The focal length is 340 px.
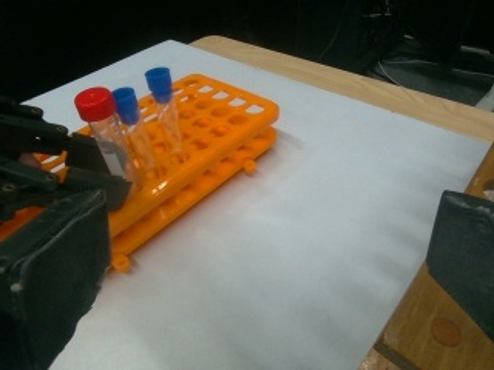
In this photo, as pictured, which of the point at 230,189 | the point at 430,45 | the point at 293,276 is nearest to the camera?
the point at 293,276

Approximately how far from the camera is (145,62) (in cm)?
51.6

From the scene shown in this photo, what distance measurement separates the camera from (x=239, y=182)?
0.306m

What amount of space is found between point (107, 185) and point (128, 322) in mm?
92

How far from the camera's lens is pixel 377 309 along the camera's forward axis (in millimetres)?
215

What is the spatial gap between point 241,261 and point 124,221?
0.288 feet

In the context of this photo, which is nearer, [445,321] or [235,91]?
[445,321]

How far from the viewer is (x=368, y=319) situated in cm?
21.0

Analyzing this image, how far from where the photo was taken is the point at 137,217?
23.0 cm

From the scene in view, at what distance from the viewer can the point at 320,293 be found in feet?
0.736

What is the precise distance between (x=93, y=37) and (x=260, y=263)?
108.3 centimetres

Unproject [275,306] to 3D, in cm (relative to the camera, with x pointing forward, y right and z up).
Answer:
(22.0, 1.8, -7.9)

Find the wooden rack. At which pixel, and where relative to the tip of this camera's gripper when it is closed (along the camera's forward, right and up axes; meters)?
[450,324], offset (0.010, 0.068, -0.044)

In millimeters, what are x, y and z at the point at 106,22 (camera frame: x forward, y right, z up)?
(1066, -459, 530)

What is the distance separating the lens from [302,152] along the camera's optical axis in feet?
1.092

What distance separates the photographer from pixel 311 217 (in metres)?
0.273

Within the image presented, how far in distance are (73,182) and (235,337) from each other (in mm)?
134

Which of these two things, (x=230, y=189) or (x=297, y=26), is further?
(x=297, y=26)
